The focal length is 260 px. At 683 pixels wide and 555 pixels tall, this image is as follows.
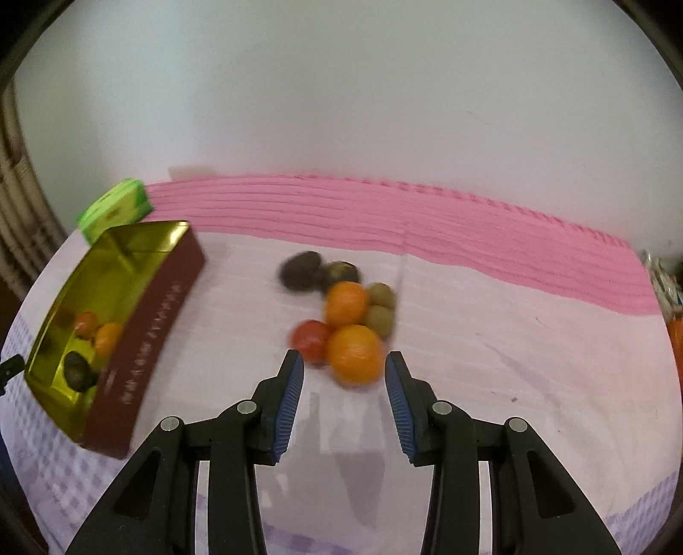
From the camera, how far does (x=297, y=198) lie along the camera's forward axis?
325 millimetres

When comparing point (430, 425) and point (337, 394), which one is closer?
point (430, 425)

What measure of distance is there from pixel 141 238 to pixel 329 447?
0.31m

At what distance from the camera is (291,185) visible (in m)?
0.35

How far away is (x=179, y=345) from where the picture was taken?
19.6 cm

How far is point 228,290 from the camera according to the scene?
0.23 metres

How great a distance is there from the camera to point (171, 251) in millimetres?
197

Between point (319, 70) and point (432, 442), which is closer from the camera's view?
point (432, 442)

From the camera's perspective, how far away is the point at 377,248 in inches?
10.35

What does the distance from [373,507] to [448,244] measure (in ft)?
0.82

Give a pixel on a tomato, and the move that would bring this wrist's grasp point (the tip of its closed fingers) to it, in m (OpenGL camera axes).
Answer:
(310,342), offset (-0.022, 0.000, -0.044)

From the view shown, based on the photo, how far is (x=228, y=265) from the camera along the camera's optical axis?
0.835 ft

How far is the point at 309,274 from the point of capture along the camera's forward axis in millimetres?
219

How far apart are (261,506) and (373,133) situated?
0.40 m

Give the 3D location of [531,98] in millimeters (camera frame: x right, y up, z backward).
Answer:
(238, 238, -201)

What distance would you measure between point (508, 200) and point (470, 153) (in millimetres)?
96

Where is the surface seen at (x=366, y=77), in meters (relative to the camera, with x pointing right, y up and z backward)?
(0.029, 0.259, -0.248)

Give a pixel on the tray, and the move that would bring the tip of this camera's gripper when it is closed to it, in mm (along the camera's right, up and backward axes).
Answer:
(157, 316), offset (-157, 12, -54)

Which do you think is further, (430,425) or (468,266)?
(468,266)
